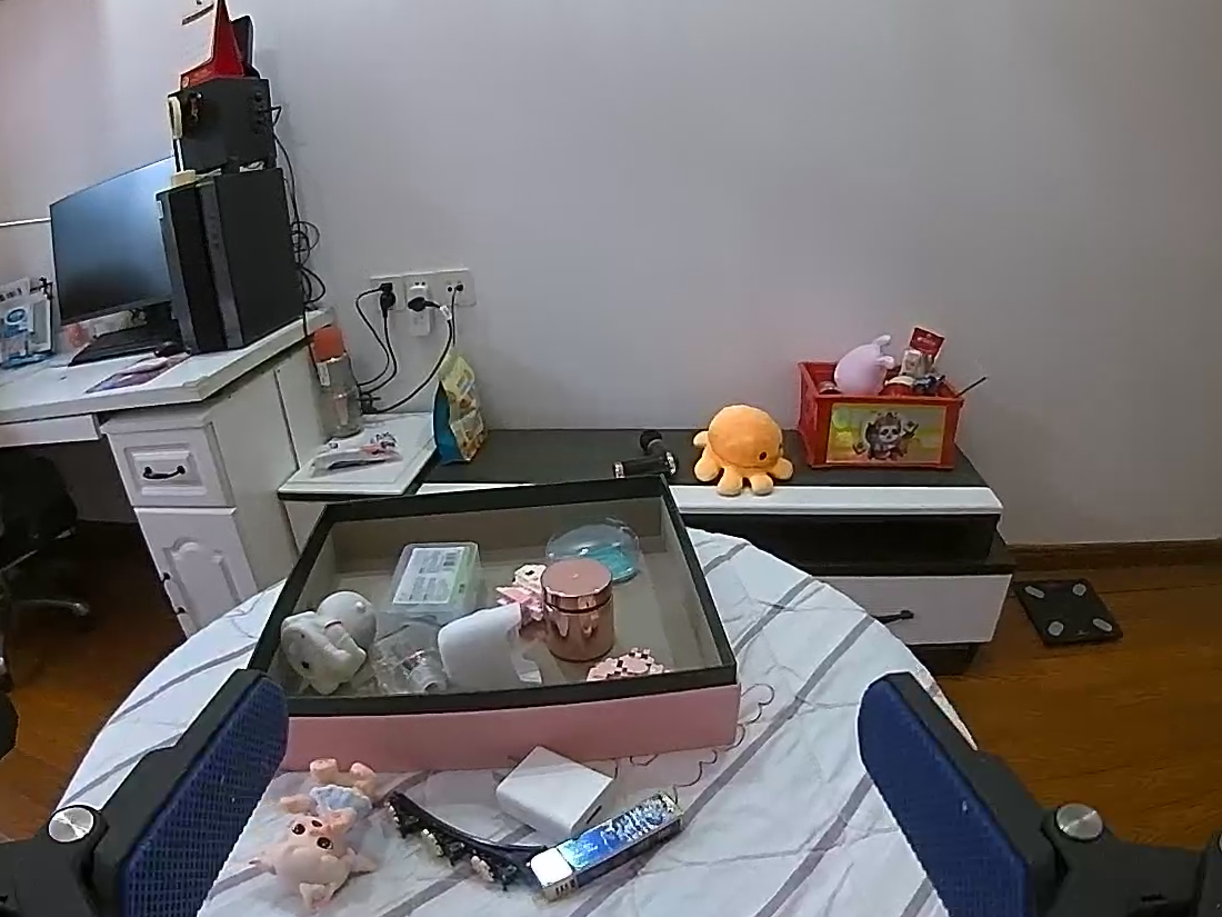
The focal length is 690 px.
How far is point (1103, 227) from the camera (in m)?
1.175
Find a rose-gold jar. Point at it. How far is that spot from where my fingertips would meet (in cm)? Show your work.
Where the fingertips would meet: at (574, 674), depth ≈ 12.9 cm
Rose-gold jar: at (578, 588), depth ≈ 42.0 cm
Ahead = object depth − fingertip depth = 42.0 − 12.9 = 29.1 cm
Right of the fingertips ≈ 0.5 cm
Down from the fingertips ≈ 2.7 cm
Straight-line distance = √(ahead² + right² + down²) = √(29.1² + 0.5² + 2.7²) = 29.2 cm
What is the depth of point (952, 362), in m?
1.401
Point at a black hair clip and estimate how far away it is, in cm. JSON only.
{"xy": [503, 864], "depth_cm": 29.6}
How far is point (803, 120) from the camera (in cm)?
123.5
